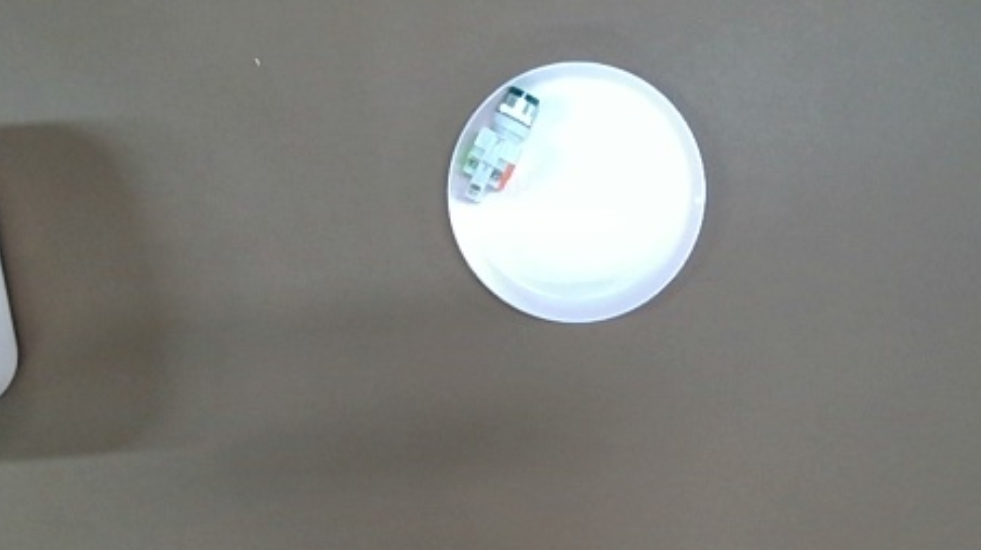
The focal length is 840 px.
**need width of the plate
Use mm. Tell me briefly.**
The plate has a width of 185 mm.

